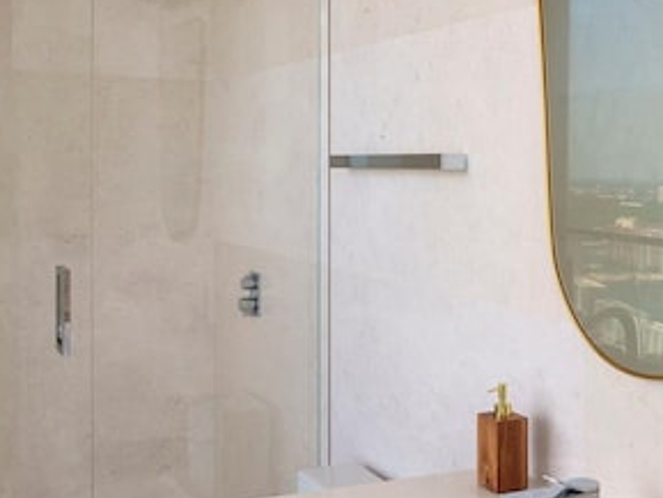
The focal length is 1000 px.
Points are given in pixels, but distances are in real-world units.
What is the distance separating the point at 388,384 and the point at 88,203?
877 mm

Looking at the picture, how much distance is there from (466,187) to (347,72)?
2.28ft

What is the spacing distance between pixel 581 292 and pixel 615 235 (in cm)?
14

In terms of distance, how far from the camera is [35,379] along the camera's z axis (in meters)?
2.69

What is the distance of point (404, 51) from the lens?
88.8 inches

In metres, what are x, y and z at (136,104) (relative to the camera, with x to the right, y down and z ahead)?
(-0.49, -0.36, 2.49)

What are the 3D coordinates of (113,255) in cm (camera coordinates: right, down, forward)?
(-54, 1, 253)

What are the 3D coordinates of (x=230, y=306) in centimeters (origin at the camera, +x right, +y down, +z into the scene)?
(-26, 15, 264)

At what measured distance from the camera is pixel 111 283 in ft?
8.33

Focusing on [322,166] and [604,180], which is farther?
[322,166]

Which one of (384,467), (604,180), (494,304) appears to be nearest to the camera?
(604,180)

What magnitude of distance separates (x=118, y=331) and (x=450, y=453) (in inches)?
36.7

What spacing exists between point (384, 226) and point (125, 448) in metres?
0.87

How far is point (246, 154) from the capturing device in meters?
2.60

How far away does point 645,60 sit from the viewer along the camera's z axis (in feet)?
4.85

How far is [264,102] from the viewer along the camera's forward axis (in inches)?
103

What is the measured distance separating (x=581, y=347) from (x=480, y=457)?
0.92ft

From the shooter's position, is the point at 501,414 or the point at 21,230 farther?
the point at 21,230

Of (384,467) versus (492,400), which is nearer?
(492,400)

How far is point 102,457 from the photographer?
259cm

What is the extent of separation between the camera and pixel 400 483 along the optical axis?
1844 millimetres

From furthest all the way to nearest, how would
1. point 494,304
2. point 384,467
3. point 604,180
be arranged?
point 384,467, point 494,304, point 604,180

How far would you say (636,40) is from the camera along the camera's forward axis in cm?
150
